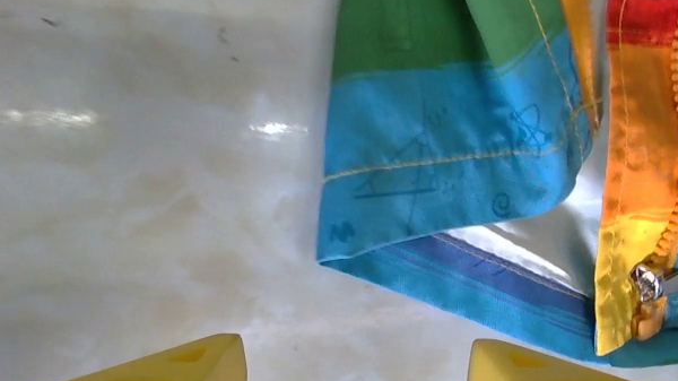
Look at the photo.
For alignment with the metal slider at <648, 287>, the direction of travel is right.
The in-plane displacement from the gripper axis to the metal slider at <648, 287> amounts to 10.8cm to the right and 3.0cm down.
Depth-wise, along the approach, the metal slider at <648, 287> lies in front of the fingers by 6.4cm.
